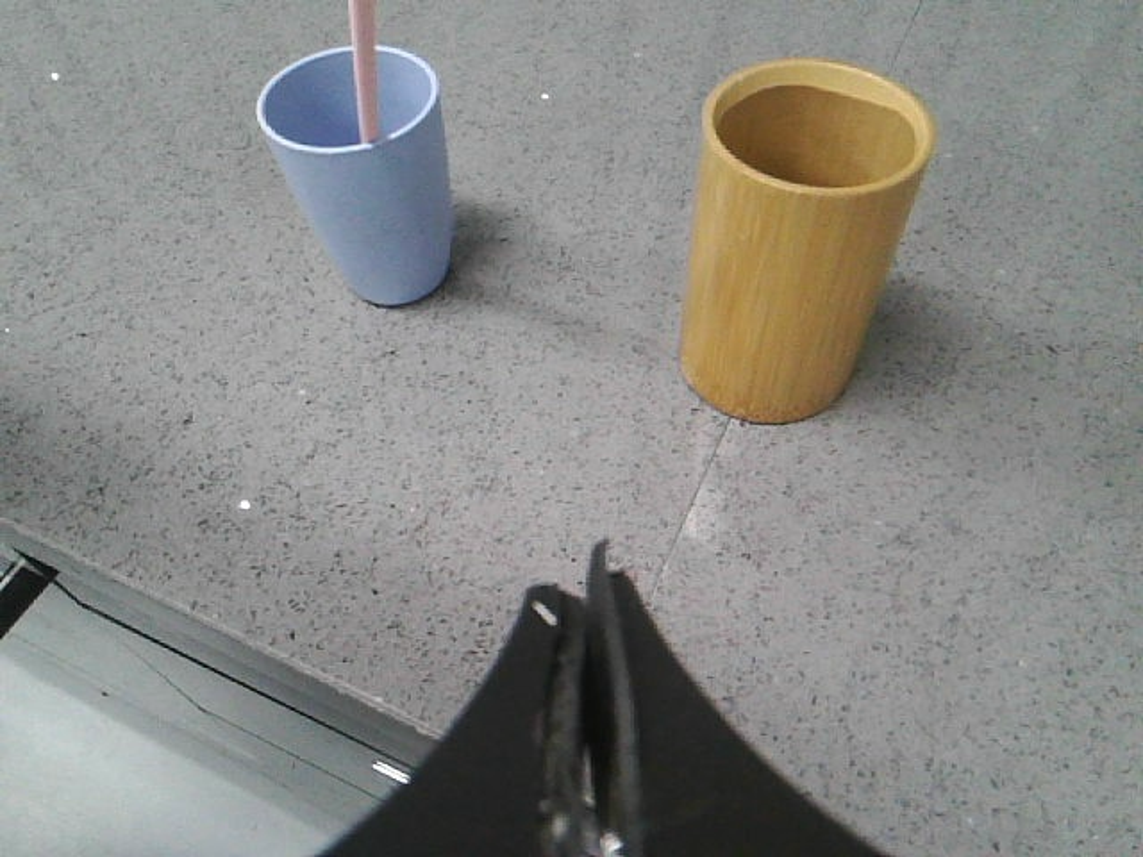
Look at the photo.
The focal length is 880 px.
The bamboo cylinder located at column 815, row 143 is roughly 7.8cm across.
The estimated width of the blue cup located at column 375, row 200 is 7.1cm.
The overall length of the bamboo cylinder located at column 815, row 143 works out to 14.7cm.
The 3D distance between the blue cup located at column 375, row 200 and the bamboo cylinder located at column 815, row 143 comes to 18.7cm.
